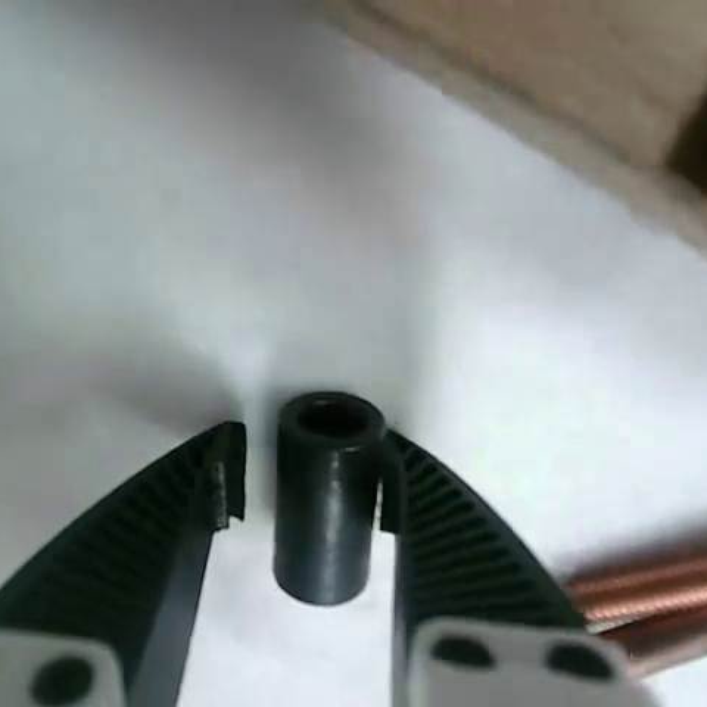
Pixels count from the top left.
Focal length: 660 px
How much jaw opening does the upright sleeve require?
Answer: around 21 millimetres
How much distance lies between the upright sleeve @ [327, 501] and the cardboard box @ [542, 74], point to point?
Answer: around 68 millimetres
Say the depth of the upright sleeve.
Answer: around 107 millimetres
